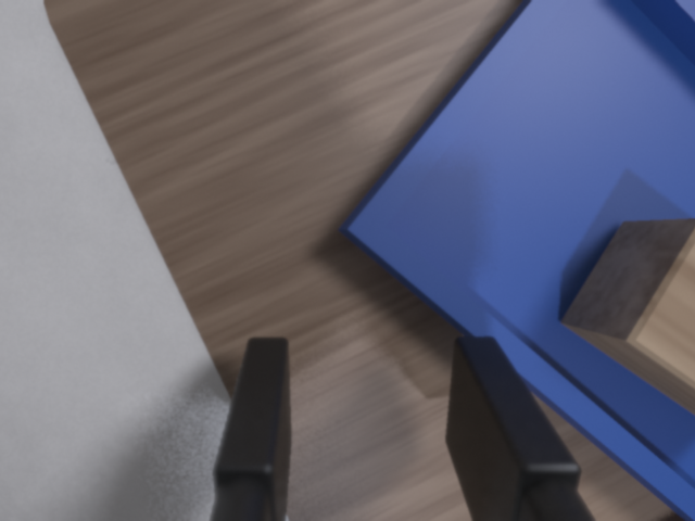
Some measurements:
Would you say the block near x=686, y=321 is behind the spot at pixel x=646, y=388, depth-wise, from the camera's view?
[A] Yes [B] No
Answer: B
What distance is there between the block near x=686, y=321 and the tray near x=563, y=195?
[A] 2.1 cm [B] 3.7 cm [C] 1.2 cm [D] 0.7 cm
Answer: B
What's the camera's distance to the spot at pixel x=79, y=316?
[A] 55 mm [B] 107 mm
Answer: B
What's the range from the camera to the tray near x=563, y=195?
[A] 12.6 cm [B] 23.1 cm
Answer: A
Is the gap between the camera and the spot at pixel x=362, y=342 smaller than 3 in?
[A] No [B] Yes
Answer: A
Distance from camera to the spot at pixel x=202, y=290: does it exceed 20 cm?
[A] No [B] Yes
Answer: A
